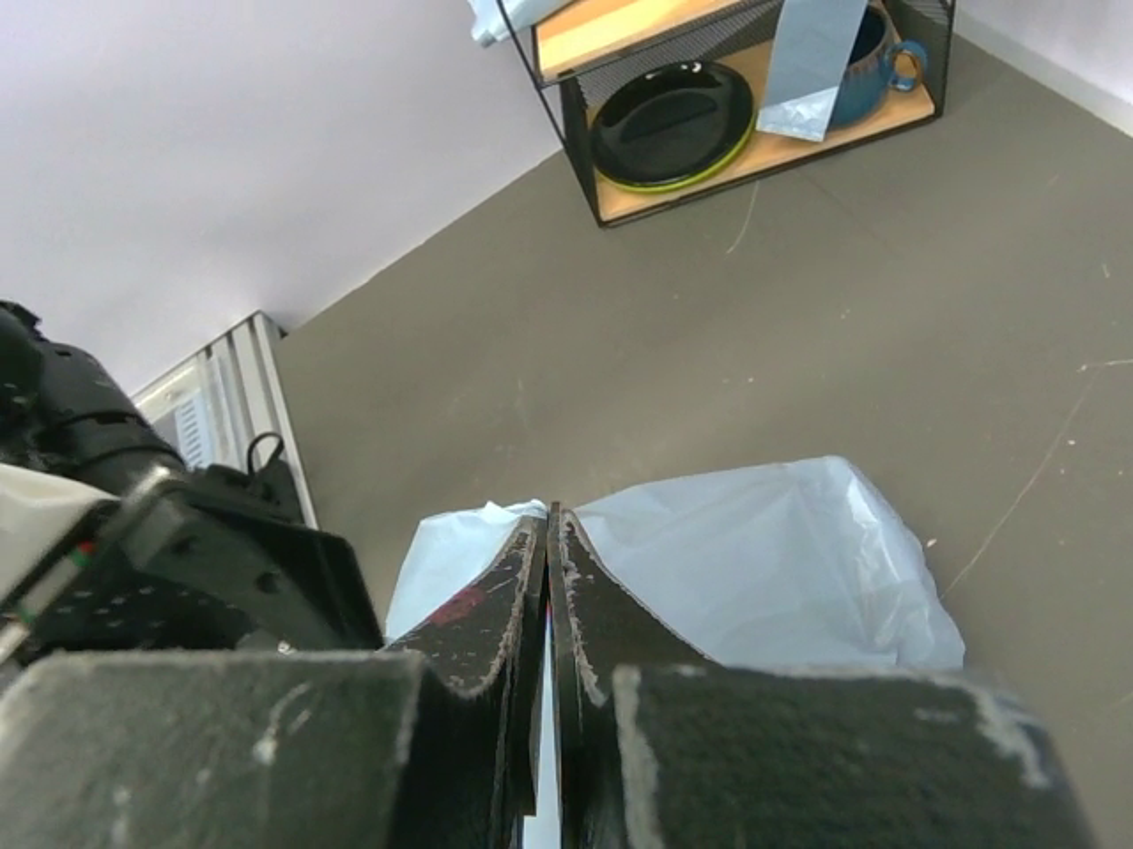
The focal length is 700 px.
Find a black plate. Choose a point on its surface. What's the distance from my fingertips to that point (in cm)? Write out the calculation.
Where the fingertips would meet: pixel (548, 524), depth: about 14.9 cm
Black plate: pixel (673, 121), depth: about 62.8 cm
Forward = object depth - fingertip depth = 62.8 - 14.9 = 47.9 cm
Right of the fingertips: about 10.1 cm
Down from the fingertips: about -30.2 cm
Total distance = sqrt(forward^2 + right^2 + down^2) = sqrt(47.9^2 + 10.1^2 + (-30.2)^2) = 57.5 cm
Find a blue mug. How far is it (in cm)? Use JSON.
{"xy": [878, 52], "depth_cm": 52.2}
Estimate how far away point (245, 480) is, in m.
0.55
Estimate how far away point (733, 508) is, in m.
0.51
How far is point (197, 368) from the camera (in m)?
0.77
